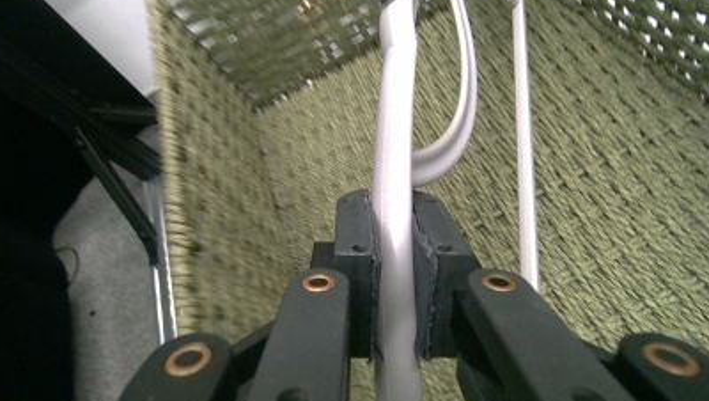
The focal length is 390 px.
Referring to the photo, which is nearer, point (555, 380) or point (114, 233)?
point (555, 380)

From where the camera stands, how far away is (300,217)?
0.870ft

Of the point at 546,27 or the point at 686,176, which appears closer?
the point at 686,176

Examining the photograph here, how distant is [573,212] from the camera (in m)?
0.210

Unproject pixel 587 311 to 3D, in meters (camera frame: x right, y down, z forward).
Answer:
(0.113, 0.054, 0.187)

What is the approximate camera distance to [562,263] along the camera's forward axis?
0.657 feet

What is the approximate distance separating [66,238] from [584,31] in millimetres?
1495

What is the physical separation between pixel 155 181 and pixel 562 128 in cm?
126.1

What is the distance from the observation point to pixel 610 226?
201 mm

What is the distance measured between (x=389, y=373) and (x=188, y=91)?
0.193 metres

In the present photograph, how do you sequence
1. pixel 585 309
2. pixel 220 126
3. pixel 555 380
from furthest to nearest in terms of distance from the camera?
pixel 220 126 > pixel 585 309 > pixel 555 380

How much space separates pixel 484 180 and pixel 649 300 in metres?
0.099

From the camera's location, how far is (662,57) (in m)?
0.226

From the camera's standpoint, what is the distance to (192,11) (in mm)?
253

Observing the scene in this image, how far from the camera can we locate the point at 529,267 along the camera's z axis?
0.202 m

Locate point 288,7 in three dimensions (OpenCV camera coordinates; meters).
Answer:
(-0.048, -0.138, 0.273)

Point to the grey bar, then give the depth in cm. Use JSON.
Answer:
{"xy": [396, 208], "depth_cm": 9.2}

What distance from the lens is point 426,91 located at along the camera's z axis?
0.279m
